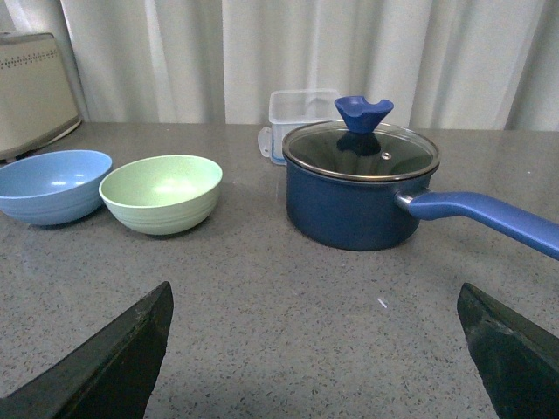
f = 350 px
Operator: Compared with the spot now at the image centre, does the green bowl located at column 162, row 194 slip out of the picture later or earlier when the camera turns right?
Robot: Earlier
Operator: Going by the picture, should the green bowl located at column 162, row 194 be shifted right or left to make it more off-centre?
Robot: Left
